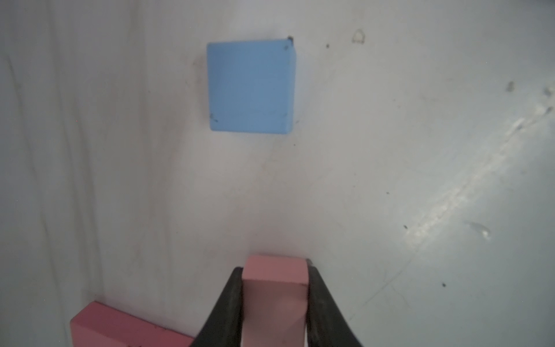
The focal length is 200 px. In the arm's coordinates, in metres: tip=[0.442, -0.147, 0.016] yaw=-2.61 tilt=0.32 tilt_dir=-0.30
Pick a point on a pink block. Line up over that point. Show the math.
Pink block: at (273, 283)
Spot straight below the gripper: (275, 279)
Error right in the image ~ 0.002 m
Error up in the image ~ 0.009 m (measured parallel to the ground, though from here the point appears below the landing spot)
Image right, in the arm's axes = (cos(yaw), sin(yaw)) = (cos(-2.61), sin(-2.61)) = (-0.862, -0.507)
Image up, in the arm's axes = (-sin(yaw), cos(yaw)) = (0.507, -0.862)
Move = error right * image right + error up * image up = 0.002 * (-0.862, -0.507) + 0.009 * (0.507, -0.862) = (0.003, -0.009) m
New position = tip + move = (0.442, -0.147) + (0.003, -0.009) = (0.445, -0.156) m
Length of the move = sqrt(0.003**2 + (-0.009)**2) = 0.009 m
Lined up to begin with (within 0.02 m)? 0.009 < 0.02, so yes
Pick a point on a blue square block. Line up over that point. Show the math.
Blue square block: at (251, 87)
Spot straight below the gripper: (275, 279)
Error right in the image ~ -0.006 m
Error up in the image ~ 0.081 m
Image right, in the arm's axes = (cos(yaw), sin(yaw)) = (cos(-2.61), sin(-2.61)) = (-0.862, -0.507)
Image up, in the arm's axes = (-sin(yaw), cos(yaw)) = (0.507, -0.862)
Move = error right * image right + error up * image up = -0.006 * (-0.862, -0.507) + 0.081 * (0.507, -0.862) = (0.046, -0.067) m
New position = tip + move = (0.442, -0.147) + (0.046, -0.067) = (0.488, -0.214) m
Length of the move = sqrt(0.046**2 + (-0.067)**2) = 0.081 m
Lined up to begin with (within 0.02 m)? 0.081 >= 0.02, so no
